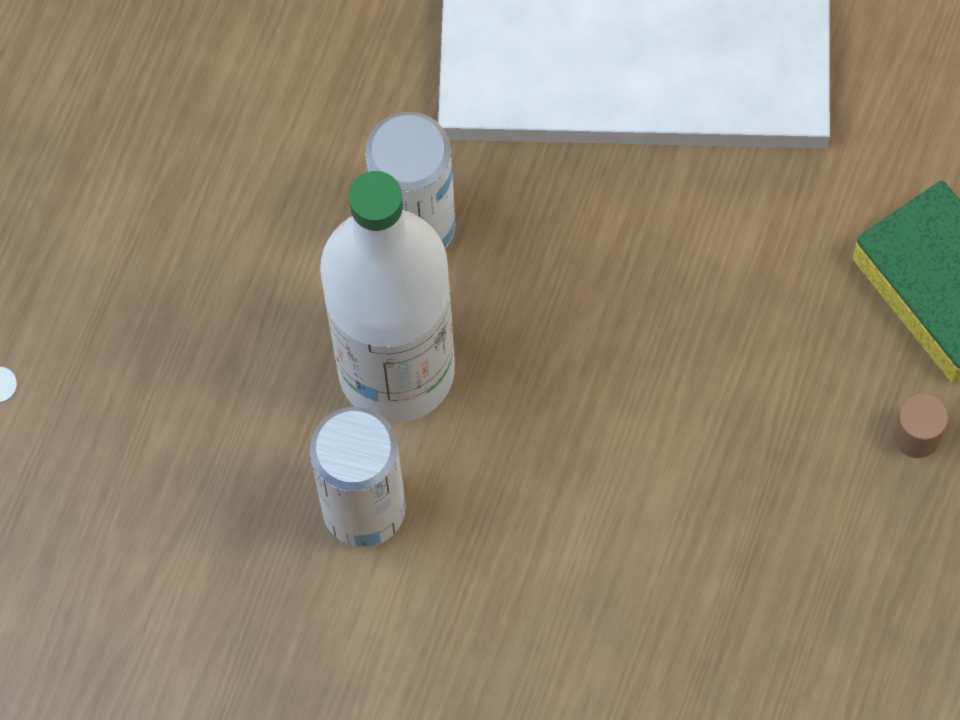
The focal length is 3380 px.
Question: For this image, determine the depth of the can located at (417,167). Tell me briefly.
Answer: 6.9 ft.

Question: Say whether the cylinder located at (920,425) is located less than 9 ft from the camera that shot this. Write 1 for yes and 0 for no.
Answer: 1

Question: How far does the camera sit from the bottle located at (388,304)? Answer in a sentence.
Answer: I'd estimate 6.5 ft.

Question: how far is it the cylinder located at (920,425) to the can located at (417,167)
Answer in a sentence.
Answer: I'd say 1.2 ft.

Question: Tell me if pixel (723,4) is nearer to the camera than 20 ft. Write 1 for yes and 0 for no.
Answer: 1

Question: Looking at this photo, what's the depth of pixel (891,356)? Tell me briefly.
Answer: About 7.2 ft.

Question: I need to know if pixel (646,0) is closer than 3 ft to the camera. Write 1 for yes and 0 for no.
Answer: 0

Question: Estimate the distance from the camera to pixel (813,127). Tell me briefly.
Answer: Close to 7.3 ft.

